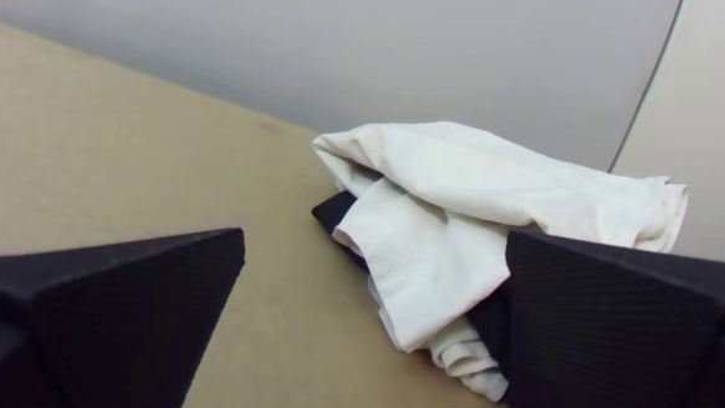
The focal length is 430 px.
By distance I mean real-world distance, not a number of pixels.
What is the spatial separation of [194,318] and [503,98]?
62.3cm

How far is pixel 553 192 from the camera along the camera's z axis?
10.60 inches

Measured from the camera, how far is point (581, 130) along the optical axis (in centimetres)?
65.9

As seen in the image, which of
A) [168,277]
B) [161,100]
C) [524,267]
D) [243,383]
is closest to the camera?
[168,277]

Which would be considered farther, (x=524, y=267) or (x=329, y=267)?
(x=329, y=267)

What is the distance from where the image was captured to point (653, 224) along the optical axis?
0.802ft

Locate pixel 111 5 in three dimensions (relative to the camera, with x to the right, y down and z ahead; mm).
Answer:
(-382, -277, 502)

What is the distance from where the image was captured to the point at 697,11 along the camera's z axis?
1.782 feet

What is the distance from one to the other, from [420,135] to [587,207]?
0.146 metres

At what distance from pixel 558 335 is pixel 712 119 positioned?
924 millimetres

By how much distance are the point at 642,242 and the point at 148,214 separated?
0.353 meters

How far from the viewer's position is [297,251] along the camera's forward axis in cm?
32.7

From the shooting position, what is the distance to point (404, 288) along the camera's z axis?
27.7 centimetres

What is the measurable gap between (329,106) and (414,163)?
32.6cm

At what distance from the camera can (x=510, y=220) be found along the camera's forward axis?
9.34 inches

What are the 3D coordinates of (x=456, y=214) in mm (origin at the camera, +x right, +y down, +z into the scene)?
(61, 8, 276)

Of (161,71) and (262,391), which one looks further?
(161,71)

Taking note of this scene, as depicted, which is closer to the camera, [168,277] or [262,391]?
[168,277]

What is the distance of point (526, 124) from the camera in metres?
0.646

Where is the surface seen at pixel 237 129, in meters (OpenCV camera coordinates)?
(-0.144, -0.083, 0.470)

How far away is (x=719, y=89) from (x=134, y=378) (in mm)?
990

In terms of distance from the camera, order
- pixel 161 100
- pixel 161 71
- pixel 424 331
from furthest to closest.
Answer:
pixel 161 71
pixel 161 100
pixel 424 331

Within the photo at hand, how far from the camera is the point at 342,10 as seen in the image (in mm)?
540
